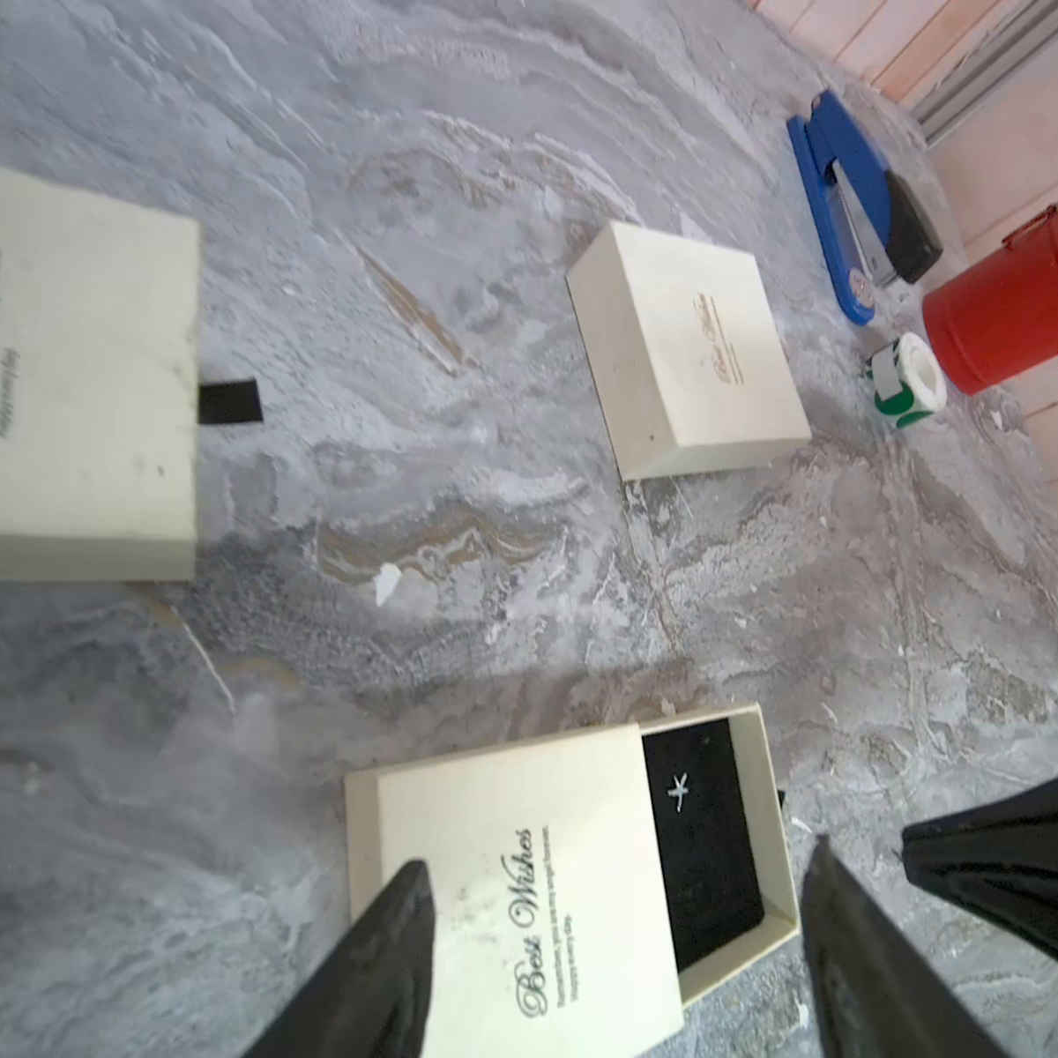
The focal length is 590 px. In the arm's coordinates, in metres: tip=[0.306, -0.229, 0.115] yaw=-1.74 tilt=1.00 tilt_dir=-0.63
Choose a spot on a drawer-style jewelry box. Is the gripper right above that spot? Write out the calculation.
Drawer-style jewelry box: pixel (520, 880)
Spot straight below the gripper: (471, 849)
Gap right in the image ~ 0.014 m
Gap up in the image ~ -0.007 m
Image right, in the arm's axes = (cos(yaw), sin(yaw)) = (cos(-1.74), sin(-1.74)) = (-0.168, -0.986)
Image up, in the arm's axes = (-sin(yaw), cos(yaw)) = (0.986, -0.168)
Move = gap right * image right + gap up * image up = 0.014 * (-0.168, -0.986) + (-0.007) * (0.986, -0.168) = (-0.009, -0.013) m
New position = tip + move = (0.306, -0.229) + (-0.009, -0.013) = (0.297, -0.242) m
Distance to move = sqrt((-0.009)**2 + (-0.013)**2) = 0.016 m
Lined up (within 0.02 m)? 0.016 < 0.02, so yes
